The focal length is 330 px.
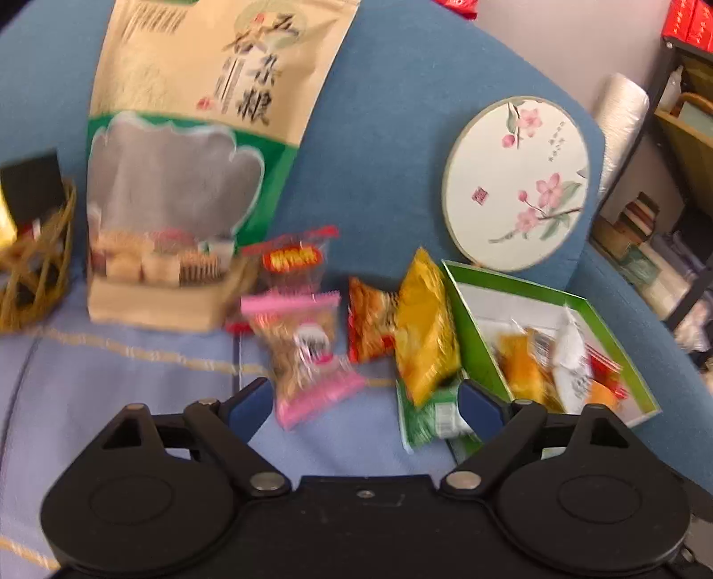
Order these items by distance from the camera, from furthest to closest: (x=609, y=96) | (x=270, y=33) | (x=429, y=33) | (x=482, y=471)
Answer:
(x=609, y=96)
(x=429, y=33)
(x=270, y=33)
(x=482, y=471)

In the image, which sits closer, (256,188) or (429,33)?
(256,188)

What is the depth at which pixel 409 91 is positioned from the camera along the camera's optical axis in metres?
0.258

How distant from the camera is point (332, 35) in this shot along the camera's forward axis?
0.185 metres

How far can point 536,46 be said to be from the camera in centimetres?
31.5

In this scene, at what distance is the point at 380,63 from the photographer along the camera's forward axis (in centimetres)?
23.9

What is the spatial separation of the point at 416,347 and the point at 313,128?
0.644 feet

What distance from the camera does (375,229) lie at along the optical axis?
0.311m

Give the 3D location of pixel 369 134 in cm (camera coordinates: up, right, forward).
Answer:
(15.2, 0.2, 26.5)

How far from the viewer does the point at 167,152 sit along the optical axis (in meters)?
0.164

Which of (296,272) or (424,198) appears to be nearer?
(296,272)

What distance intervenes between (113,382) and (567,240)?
52.6 cm

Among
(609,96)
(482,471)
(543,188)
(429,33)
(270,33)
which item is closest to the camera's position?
(482,471)

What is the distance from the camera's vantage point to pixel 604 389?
278mm

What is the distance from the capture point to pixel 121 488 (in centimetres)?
4.6

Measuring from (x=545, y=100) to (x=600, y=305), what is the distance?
0.307 metres

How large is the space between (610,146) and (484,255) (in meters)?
0.345

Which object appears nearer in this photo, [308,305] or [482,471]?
[482,471]

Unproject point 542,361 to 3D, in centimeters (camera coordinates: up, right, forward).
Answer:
(-4.9, 15.8, 26.4)

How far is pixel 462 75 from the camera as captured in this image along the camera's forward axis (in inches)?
10.50

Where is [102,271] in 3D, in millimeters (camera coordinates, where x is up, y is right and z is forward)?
(24, -181, 173)

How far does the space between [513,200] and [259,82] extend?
0.269 metres

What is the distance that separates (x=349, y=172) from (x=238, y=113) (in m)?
0.120
